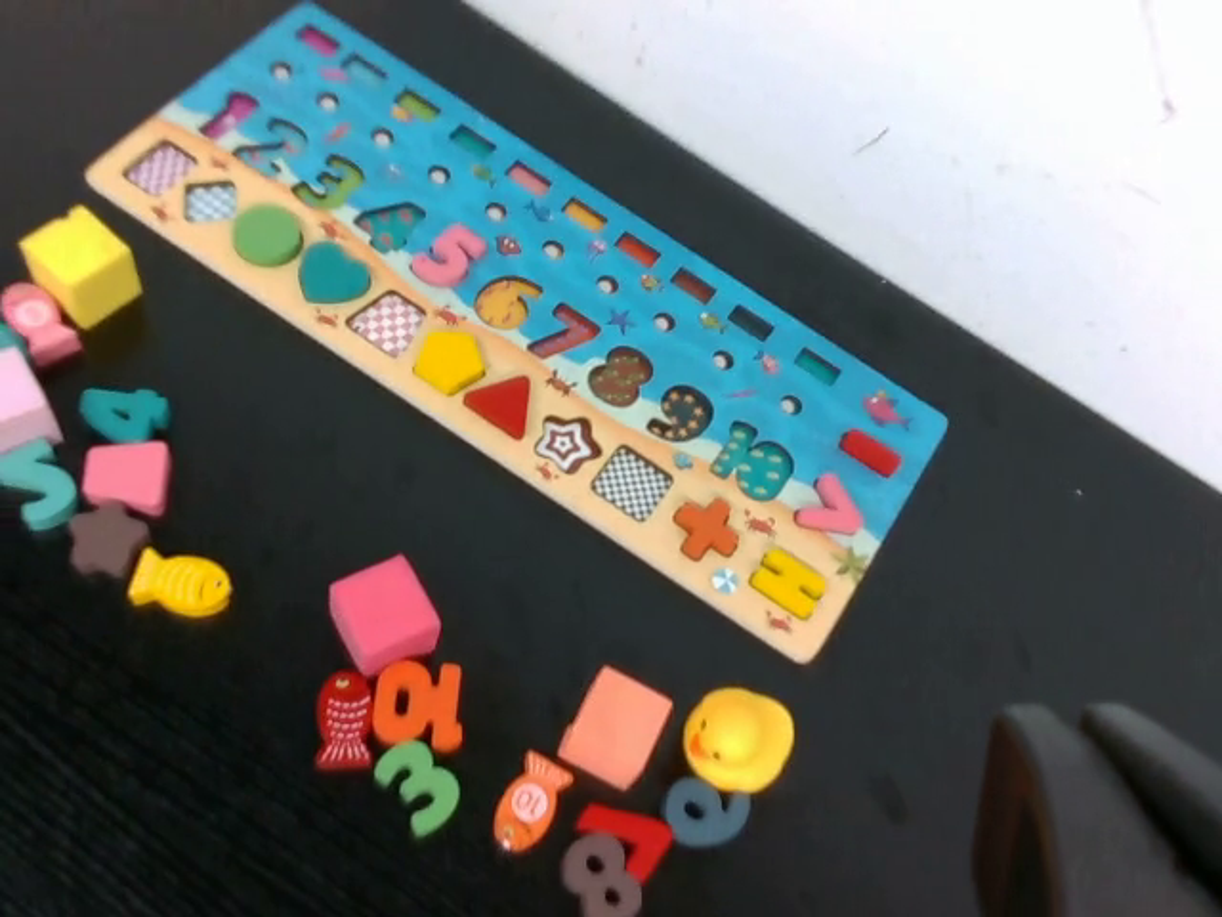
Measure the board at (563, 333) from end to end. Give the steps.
Physical span ≈ 46.2 cm
Endpoints: (192, 86), (878, 544)
Span in pixels = √((878 - 192)² + (544 - 86)²) = 825 px
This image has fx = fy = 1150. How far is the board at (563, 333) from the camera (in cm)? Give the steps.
Distance from the camera = focal length × physical span / span in pixels = 1150 × 46.2 / 825 = 64.4 cm
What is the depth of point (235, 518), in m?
0.548
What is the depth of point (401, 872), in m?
0.494
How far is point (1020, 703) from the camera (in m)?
0.607
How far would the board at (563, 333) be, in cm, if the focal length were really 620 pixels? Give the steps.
Distance from the camera = focal length × physical span / span in pixels = 620 × 46.2 / 825 = 34.7 cm
